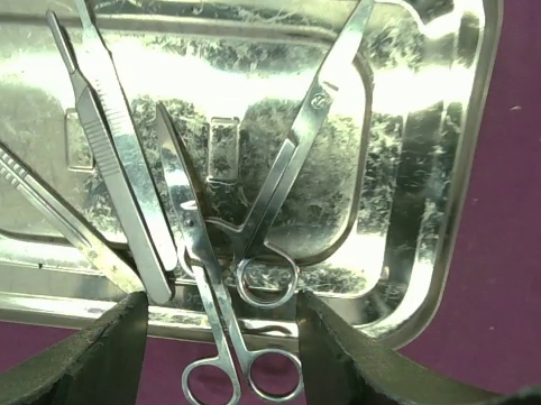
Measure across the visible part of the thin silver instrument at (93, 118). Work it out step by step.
Actual span: about 12.6 cm
Endpoints: (51, 11), (165, 302)
Span in the image = sqrt((165 - 51)^2 + (302 - 11)^2) = 313 px
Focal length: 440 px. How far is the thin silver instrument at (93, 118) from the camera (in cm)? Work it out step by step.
Depth = focal length * actual span / span in the image = 440 * 12.6 / 313 = 17.7 cm
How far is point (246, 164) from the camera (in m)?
0.176
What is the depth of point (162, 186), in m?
0.183
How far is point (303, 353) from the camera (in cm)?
13.2
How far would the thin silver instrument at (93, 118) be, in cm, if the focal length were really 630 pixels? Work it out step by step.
Depth = focal length * actual span / span in the image = 630 * 12.6 / 313 = 25.4 cm
